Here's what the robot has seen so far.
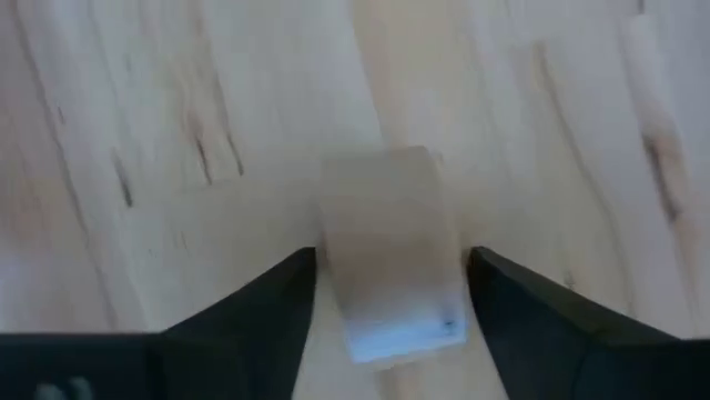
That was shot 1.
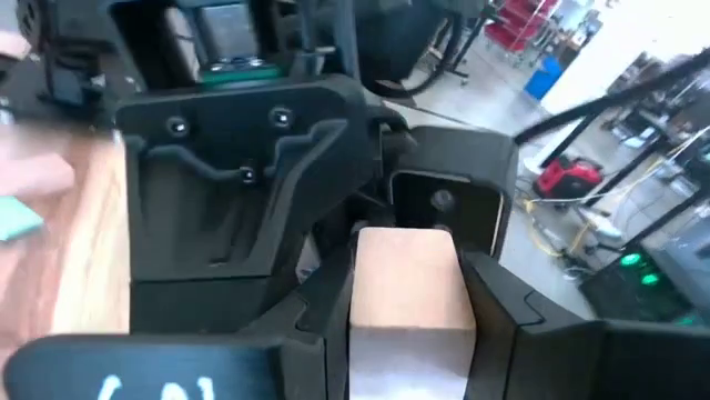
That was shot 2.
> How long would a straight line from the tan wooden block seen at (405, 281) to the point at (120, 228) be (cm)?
38.1
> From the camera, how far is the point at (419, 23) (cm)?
15.5
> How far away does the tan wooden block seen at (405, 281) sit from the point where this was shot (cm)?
9.2
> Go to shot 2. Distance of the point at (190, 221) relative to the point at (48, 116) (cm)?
48.6
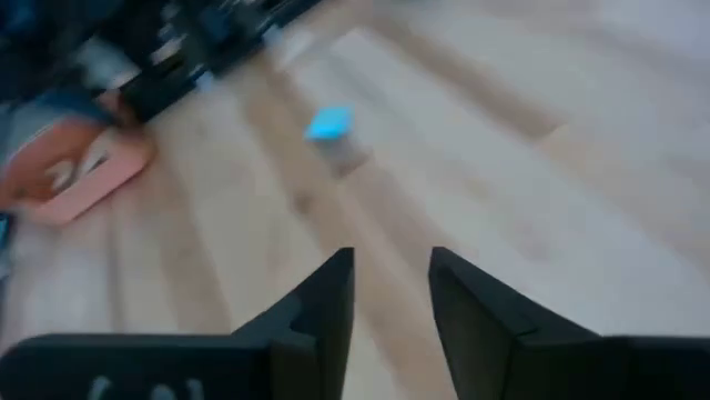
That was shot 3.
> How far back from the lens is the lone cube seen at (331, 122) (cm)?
35.5
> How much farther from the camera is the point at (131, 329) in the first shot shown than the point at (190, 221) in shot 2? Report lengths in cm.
3.1
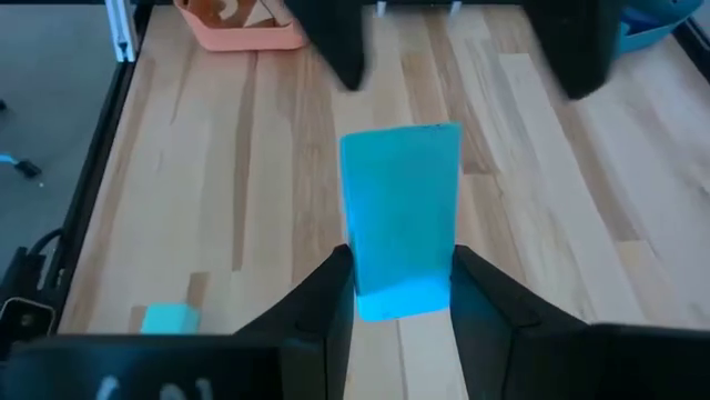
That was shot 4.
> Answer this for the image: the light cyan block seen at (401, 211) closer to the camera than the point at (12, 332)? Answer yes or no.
yes
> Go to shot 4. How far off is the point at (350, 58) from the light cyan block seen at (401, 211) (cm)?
4.2
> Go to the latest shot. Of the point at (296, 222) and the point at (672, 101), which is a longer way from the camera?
point at (672, 101)
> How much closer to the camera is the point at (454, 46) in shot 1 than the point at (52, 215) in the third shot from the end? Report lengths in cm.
24.0
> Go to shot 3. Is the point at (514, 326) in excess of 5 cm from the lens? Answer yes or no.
yes
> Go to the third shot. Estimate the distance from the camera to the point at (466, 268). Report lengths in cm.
8.9
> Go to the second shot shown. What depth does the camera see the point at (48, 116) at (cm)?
42.2
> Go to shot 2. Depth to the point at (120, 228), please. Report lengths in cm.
37.0
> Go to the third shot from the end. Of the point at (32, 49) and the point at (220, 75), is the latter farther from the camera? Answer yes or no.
no
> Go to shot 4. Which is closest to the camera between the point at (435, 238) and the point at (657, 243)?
point at (435, 238)
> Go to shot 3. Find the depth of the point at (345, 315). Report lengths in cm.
9.2
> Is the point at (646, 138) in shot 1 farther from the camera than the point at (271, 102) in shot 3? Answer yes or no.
no
